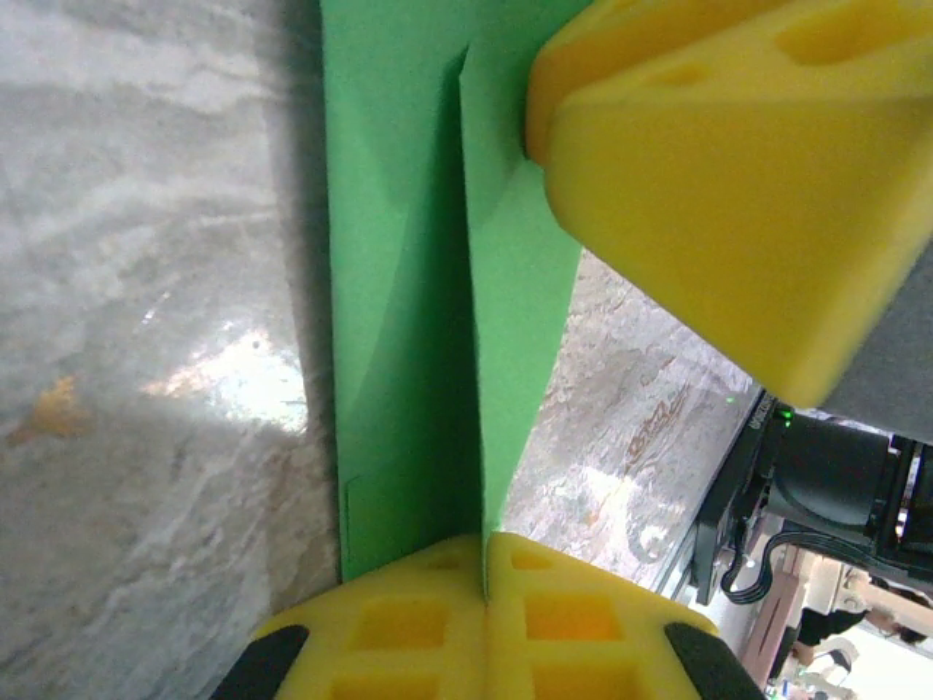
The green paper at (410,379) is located 38 mm from the end effector's fingertips.
